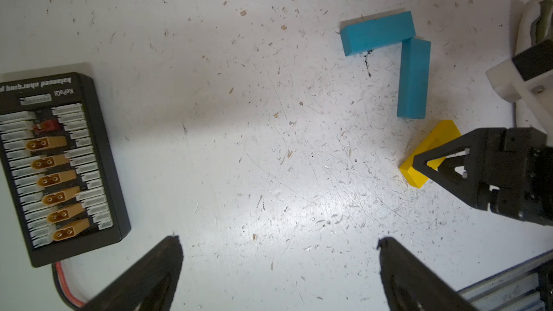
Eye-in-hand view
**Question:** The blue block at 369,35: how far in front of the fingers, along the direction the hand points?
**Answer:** 19.4 centimeters.

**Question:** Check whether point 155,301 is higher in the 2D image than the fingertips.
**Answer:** No.

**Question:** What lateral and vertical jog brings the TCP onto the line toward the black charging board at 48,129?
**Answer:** Left by 19.2 centimeters / up by 1.3 centimeters.

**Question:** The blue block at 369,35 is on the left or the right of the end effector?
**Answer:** Right.

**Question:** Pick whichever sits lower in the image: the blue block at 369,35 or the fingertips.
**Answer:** The fingertips.

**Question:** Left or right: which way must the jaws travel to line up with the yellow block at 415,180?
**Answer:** Right.

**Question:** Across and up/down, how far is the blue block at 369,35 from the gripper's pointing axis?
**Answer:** Right by 10.3 centimeters / up by 7.4 centimeters.

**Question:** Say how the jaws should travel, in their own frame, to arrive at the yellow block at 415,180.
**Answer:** Right by 17.0 centimeters / down by 7.8 centimeters / forward by 14.0 centimeters.

